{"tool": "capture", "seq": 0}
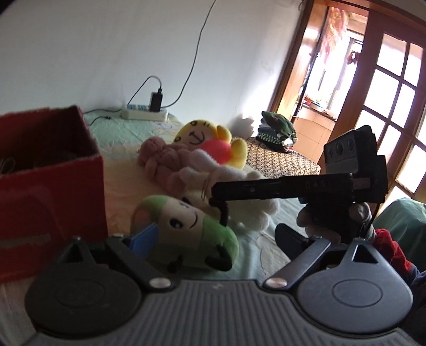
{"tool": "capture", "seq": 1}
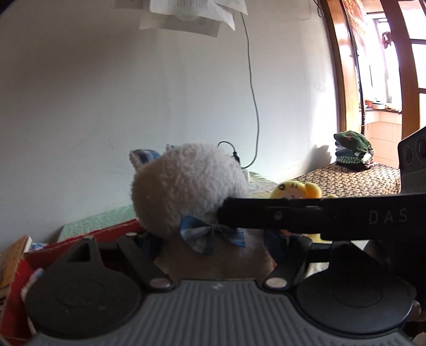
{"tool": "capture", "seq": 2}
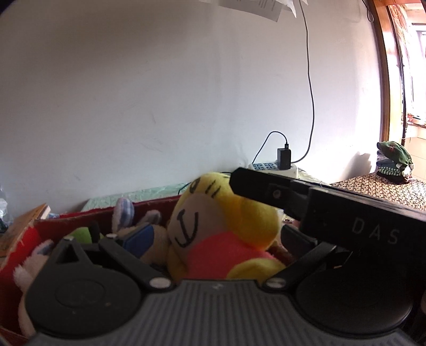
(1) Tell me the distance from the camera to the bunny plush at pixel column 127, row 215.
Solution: 21.5 cm.
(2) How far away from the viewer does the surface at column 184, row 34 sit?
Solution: 52.9 cm.
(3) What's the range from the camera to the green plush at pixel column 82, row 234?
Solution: 16.6 cm.
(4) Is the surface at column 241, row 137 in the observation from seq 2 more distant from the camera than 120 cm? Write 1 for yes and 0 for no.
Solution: 0
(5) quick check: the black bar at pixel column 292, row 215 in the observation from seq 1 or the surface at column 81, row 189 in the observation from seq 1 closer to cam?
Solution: The black bar at pixel column 292, row 215 in the observation from seq 1.
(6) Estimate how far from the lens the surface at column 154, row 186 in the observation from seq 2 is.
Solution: 66.0 cm.
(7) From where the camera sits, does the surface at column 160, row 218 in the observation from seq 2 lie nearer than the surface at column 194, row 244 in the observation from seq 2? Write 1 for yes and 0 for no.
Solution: 0
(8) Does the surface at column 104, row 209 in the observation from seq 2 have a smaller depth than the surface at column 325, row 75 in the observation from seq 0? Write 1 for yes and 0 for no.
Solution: 1
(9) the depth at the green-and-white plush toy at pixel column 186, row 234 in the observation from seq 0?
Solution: 18.9 cm.
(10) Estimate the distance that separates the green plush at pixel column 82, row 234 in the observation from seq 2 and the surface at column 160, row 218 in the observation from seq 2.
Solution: 9.9 cm.
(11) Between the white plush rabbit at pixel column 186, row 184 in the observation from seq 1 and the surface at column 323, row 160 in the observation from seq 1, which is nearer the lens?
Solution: The white plush rabbit at pixel column 186, row 184 in the observation from seq 1.
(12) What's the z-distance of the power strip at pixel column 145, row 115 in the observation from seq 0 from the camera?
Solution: 63.0 cm.
